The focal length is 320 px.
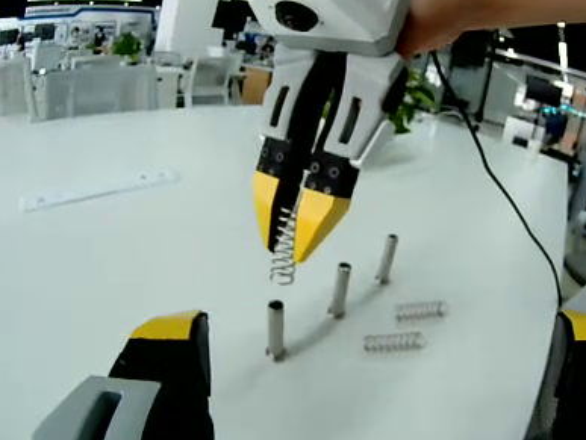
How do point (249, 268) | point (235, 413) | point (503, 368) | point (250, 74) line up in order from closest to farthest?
point (235, 413) < point (503, 368) < point (249, 268) < point (250, 74)

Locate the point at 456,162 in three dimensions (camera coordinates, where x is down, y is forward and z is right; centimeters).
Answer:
(-17.2, 87.8, 49.5)

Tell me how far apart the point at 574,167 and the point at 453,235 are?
12.886ft

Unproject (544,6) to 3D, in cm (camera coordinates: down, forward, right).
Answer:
(-15.0, 13.5, 16.8)

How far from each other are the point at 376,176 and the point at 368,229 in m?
0.25

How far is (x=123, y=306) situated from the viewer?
267mm

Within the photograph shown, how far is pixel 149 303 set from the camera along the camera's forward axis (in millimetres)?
278

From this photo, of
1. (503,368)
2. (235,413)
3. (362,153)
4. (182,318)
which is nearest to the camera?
(182,318)

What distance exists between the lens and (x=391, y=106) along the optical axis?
6.28 inches

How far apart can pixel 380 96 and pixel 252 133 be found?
744 millimetres

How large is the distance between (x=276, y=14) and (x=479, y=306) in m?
0.34

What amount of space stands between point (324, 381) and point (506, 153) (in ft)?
4.52

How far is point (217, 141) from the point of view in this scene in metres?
0.75

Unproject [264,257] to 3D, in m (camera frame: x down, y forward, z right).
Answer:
(0.043, 0.367, -0.034)

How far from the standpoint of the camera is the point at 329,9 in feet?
0.38

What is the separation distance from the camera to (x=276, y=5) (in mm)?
123

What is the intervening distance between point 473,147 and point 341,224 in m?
1.03

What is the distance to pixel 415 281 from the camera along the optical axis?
1.137 ft

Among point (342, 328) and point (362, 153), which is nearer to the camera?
point (362, 153)

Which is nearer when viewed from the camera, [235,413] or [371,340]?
[235,413]

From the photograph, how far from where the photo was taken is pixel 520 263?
384 millimetres

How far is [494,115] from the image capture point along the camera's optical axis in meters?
4.69

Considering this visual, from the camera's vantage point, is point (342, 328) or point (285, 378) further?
point (342, 328)
